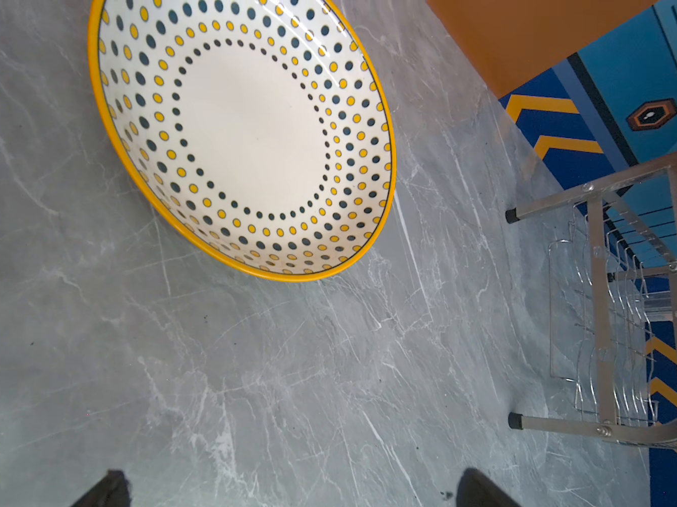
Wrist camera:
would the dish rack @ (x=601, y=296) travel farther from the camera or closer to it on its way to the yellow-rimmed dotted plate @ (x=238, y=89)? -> closer
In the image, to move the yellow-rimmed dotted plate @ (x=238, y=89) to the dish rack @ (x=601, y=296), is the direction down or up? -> down
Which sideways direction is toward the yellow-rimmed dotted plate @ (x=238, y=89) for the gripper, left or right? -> left
